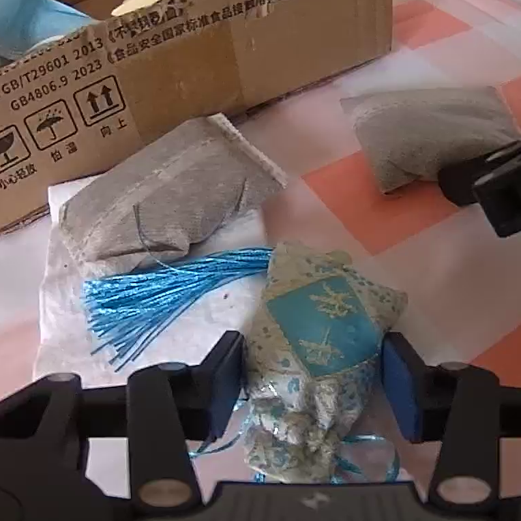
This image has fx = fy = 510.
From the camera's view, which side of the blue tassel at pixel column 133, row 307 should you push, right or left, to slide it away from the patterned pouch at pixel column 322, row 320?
Right
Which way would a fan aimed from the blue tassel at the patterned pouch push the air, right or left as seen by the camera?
Right
